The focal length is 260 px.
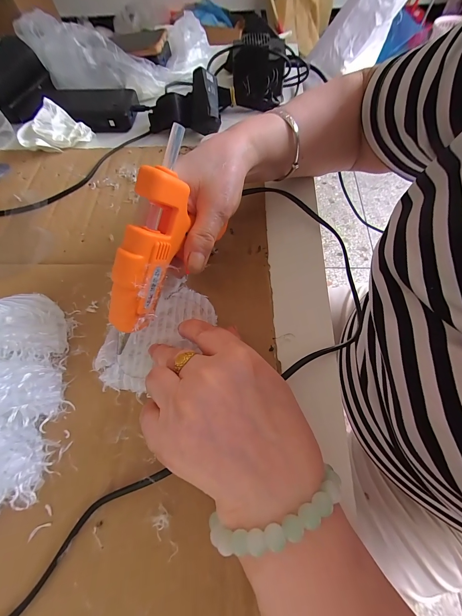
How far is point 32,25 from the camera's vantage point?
0.365 m

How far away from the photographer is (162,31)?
1.346ft

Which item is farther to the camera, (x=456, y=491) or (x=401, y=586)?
(x=401, y=586)

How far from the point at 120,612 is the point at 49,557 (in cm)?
5.3

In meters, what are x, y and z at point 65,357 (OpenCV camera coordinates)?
(-0.135, 0.041, 0.212)

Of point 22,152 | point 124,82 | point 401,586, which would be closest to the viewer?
point 401,586

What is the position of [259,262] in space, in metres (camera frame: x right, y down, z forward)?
(0.029, -0.046, 0.261)

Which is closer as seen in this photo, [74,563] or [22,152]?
[74,563]

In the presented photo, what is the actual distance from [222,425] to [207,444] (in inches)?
0.44

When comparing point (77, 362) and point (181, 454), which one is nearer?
point (181, 454)

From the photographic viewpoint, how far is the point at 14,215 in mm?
296

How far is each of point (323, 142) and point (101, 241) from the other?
252 millimetres

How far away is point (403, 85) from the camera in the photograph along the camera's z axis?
22.5 cm

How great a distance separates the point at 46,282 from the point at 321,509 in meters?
0.286

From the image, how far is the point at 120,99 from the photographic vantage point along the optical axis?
0.407 metres

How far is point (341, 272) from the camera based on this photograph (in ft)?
3.839

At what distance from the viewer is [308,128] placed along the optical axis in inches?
9.77

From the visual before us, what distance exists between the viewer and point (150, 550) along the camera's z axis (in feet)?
0.523

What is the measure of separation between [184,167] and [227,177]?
0.032 meters

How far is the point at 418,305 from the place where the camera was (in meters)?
0.203

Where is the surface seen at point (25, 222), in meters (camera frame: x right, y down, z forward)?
(-0.231, -0.096, 0.292)

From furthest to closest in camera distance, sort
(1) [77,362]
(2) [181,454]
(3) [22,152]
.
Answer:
(3) [22,152], (1) [77,362], (2) [181,454]

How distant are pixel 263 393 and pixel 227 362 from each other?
2.6 centimetres
